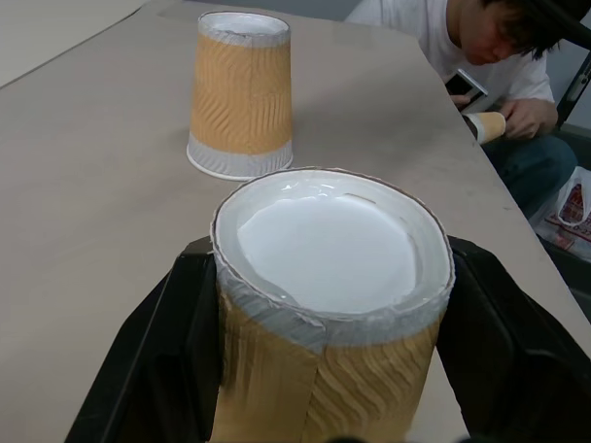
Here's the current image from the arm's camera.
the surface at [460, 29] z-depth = 78.8 cm
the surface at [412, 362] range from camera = 7.3 cm
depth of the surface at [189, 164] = 24.7 cm
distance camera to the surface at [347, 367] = 6.7 cm
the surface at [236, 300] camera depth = 7.1 cm
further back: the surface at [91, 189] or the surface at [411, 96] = The surface at [411, 96]
